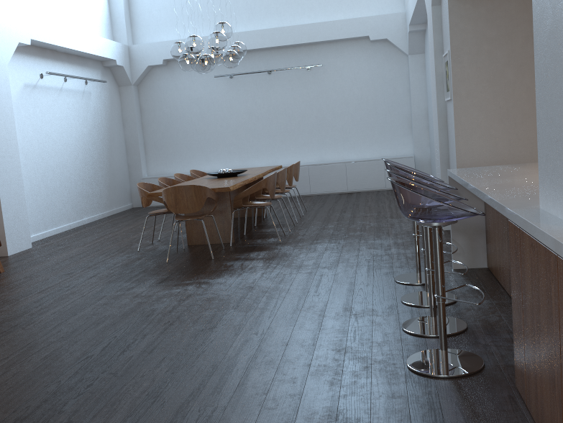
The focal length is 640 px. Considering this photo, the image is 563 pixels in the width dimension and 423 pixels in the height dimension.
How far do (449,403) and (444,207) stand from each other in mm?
909

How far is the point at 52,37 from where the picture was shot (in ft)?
32.7

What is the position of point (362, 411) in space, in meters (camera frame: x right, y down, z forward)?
(0.37, 0.92, 2.94)

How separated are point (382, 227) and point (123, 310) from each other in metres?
3.97

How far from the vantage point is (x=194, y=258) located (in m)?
7.05

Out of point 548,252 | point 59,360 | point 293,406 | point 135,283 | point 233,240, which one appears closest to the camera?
point 548,252

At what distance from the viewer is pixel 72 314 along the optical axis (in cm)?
507

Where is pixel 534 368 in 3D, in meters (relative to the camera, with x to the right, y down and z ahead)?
(1.03, 0.64, 2.63)

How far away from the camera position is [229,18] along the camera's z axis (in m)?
13.0

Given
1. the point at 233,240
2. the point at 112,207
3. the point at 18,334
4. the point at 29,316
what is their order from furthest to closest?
1. the point at 112,207
2. the point at 233,240
3. the point at 29,316
4. the point at 18,334

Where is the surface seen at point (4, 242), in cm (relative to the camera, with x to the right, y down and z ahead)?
(-367, 41, 834)

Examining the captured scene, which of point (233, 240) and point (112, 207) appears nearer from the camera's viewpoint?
point (233, 240)

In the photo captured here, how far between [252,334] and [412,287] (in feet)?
4.97

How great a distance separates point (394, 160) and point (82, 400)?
987 cm

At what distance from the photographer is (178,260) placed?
23.1 ft

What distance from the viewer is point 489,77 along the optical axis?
6.54 metres

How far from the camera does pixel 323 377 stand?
3369mm

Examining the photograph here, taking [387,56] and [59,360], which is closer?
[59,360]

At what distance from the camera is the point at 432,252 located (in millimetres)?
3962

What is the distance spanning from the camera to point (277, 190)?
9.48 m

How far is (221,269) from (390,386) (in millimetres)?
3375

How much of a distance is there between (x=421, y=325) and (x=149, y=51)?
10.4 metres
